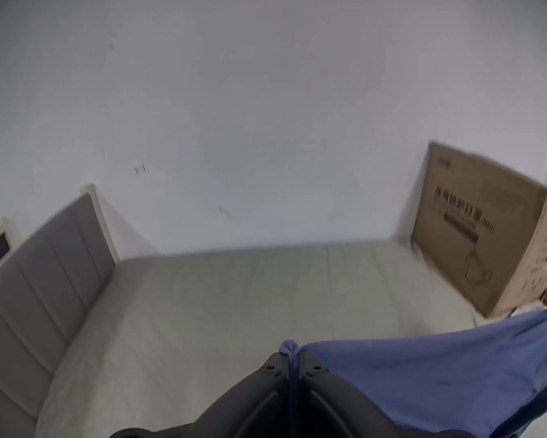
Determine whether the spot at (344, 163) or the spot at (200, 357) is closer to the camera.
the spot at (200, 357)

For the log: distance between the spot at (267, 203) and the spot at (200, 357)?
63.5 centimetres

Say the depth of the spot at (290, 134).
85.1 centimetres

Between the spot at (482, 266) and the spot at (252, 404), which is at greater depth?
the spot at (482, 266)

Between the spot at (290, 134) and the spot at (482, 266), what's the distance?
86.3 centimetres

